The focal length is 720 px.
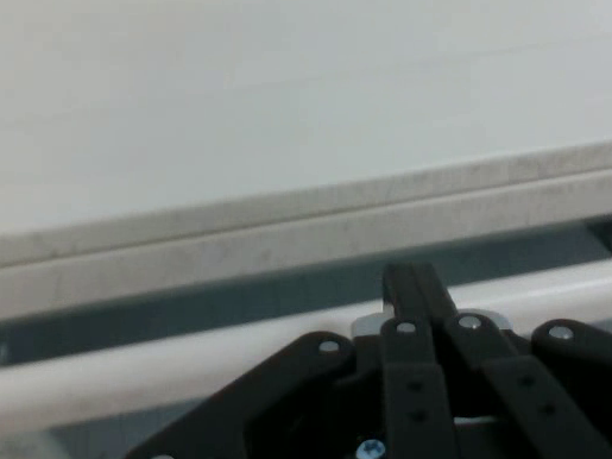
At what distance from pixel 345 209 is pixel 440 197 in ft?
0.111

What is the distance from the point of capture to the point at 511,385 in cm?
11.6

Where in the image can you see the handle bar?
(99, 377)

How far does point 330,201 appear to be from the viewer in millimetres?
241

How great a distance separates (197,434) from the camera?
0.114 m

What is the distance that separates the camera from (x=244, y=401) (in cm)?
12.3

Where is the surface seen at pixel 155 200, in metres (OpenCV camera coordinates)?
(-0.049, -0.009, 0.233)

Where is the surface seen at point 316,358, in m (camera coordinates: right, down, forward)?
(0.002, 0.025, 0.137)

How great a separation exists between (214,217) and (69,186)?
4.9 centimetres

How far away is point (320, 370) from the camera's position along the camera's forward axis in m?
0.133

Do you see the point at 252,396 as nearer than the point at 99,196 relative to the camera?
Yes

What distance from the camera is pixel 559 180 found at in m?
0.256

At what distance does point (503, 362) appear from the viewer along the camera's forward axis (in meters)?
0.124

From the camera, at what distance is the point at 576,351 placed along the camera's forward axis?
0.141 meters

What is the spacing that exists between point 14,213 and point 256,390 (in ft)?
0.449

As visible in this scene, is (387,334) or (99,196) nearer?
(387,334)

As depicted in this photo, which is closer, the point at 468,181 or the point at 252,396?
the point at 252,396
